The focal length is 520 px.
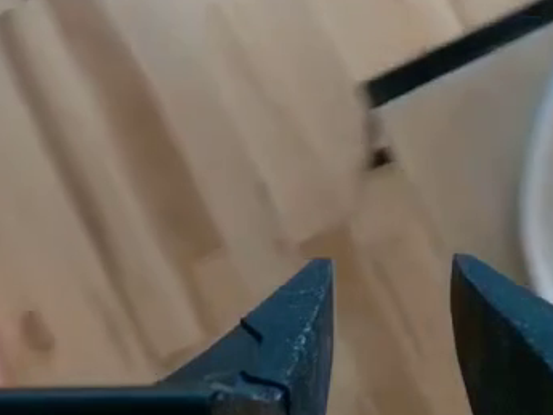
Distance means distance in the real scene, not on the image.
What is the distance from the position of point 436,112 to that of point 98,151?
10.39 inches

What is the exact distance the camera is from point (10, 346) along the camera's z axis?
15.88 inches

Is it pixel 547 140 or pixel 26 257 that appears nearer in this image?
pixel 547 140

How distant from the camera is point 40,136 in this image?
400mm

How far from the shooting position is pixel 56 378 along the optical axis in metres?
0.40

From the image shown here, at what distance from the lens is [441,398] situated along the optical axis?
14.29 inches

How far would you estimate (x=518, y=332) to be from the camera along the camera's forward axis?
6.8 centimetres

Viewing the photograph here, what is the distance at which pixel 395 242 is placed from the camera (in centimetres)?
36.7

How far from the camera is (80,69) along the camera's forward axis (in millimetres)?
396

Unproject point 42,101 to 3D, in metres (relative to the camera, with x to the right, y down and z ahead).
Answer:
(-0.168, -0.078, 0.400)

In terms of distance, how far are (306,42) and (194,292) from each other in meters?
0.20

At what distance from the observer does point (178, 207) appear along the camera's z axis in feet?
1.27

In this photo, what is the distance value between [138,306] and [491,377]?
0.34 m

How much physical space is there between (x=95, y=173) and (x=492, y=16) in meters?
0.31

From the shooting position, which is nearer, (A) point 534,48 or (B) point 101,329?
(A) point 534,48

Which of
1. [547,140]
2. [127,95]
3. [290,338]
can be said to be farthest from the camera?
[127,95]

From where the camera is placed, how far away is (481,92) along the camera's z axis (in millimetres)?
216

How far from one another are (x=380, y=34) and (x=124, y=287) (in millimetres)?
261

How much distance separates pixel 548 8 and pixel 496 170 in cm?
6.9

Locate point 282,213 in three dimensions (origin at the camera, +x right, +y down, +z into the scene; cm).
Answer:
(0.6, 0.4, 37.7)

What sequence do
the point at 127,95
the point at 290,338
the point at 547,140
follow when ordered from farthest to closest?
the point at 127,95 > the point at 547,140 > the point at 290,338

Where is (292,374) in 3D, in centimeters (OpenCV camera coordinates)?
(0.2, 1.9, 6.1)

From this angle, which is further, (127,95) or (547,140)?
(127,95)
